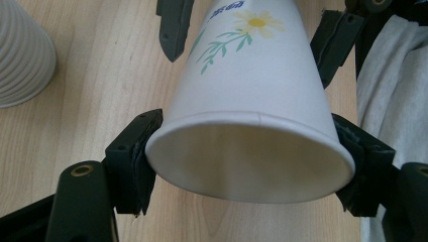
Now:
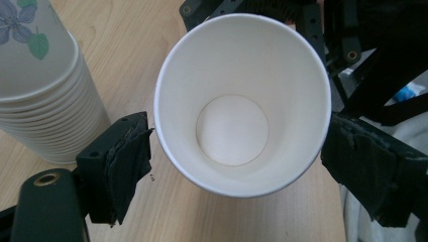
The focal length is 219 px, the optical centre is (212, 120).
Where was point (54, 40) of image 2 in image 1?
out of view
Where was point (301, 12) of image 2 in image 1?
moved
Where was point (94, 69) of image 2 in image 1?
out of view
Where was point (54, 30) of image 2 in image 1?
out of view
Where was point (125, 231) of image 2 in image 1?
hidden
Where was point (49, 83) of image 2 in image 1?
out of view
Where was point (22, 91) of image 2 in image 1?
out of view
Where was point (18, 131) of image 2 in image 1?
out of view
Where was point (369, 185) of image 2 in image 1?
on the gripper
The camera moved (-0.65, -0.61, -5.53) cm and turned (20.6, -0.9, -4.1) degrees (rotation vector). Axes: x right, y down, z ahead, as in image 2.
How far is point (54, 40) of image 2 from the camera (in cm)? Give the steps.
Match in image 1: out of view, so can't triangulate
Depth by eye ≈ 12.4 cm
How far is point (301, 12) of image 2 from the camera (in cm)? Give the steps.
Match in image 1: it moved, so can't triangulate
Depth by eye ≈ 13.1 cm
